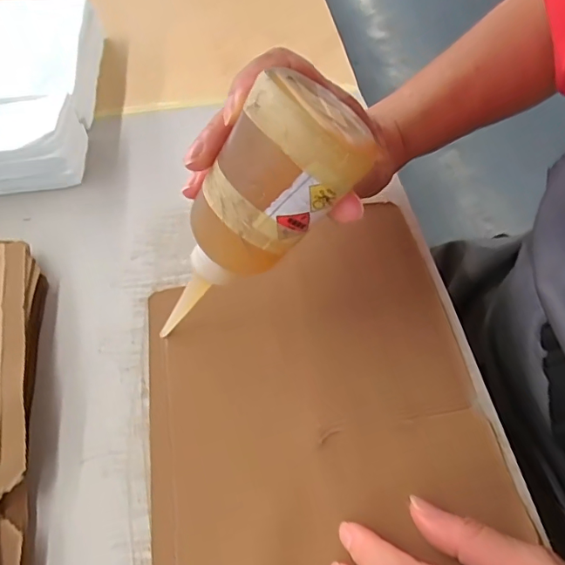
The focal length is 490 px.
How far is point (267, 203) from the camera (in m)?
0.230
